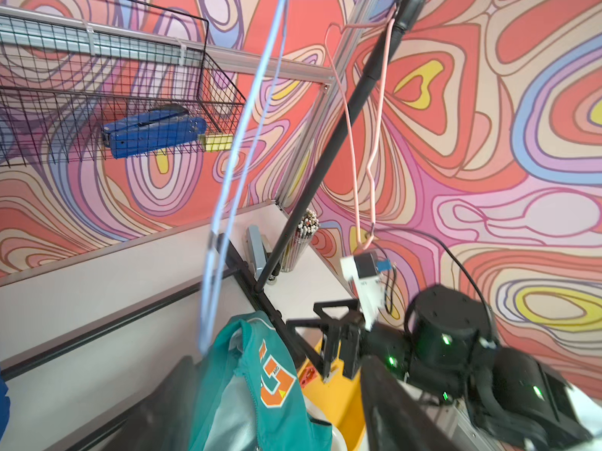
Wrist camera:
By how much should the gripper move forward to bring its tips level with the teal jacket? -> about 143 mm
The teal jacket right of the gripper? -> yes
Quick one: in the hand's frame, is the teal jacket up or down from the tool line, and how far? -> down by 337 mm
